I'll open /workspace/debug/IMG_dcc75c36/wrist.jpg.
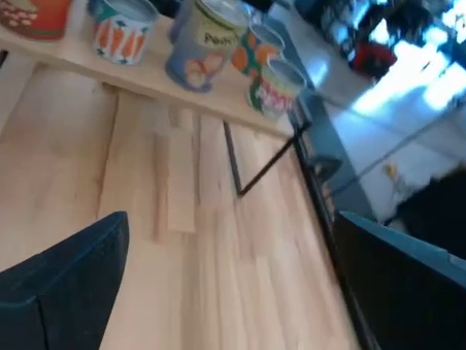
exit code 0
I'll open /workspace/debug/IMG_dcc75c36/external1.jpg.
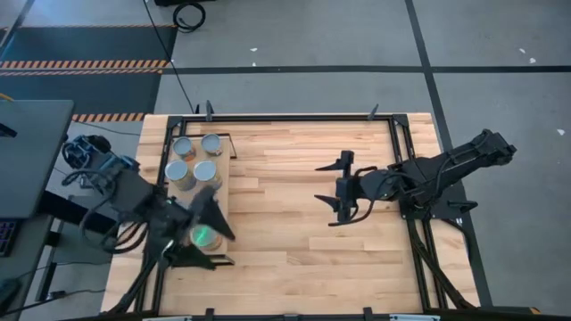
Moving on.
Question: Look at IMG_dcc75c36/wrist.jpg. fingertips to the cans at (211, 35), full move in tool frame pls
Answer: 0.4 centimeters to the left / 6.1 centimeters up / 29.7 centimeters forward

